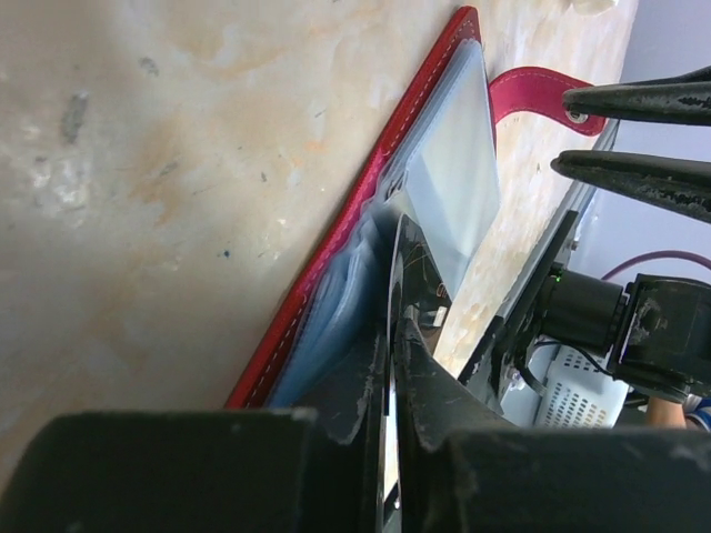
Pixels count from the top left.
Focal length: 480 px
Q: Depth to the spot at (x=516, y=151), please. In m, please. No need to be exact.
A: around 0.24 meters
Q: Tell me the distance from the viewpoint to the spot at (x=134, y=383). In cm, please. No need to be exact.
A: around 9 centimeters
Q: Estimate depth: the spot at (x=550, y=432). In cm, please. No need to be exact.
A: around 3 centimeters
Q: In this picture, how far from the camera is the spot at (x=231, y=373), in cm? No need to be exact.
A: around 11 centimeters
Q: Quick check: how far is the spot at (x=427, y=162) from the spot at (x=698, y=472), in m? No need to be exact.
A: around 0.12 meters
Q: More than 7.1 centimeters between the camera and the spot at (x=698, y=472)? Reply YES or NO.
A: NO
